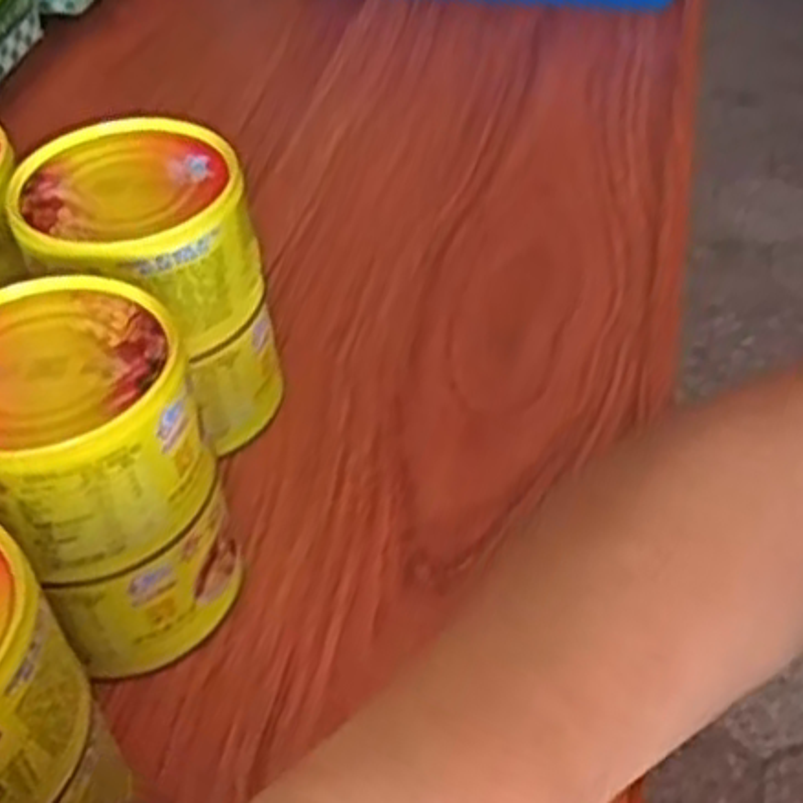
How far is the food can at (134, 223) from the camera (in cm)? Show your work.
Opposite edges: (12, 233), (256, 234)
Actual size ~ 8.0 cm
Apparent size = sqrt((256 - 12)**2 + (234 - 233)**2) = 244 px
Focal length ~ 1160 px
Depth = focal length * actual size / apparent size = 1160 * 8.0 / 244 = 38.0 cm
